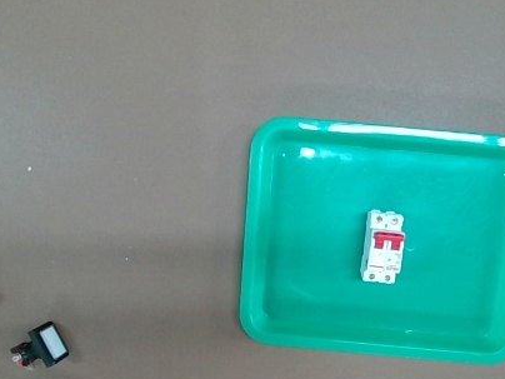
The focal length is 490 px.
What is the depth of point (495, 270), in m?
0.577
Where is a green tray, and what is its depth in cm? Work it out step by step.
Pixel: (466, 190)
Edge pixels: (383, 354), (402, 128)
Span in pixels = √((402 − 383)² + (354 − 128)²) = 227 px
Actual span ≈ 26.0 cm
Depth = focal length × actual span / span in pixels = 490 × 26.0 / 227 = 56.1 cm
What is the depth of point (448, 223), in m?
0.571
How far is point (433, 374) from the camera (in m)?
0.602
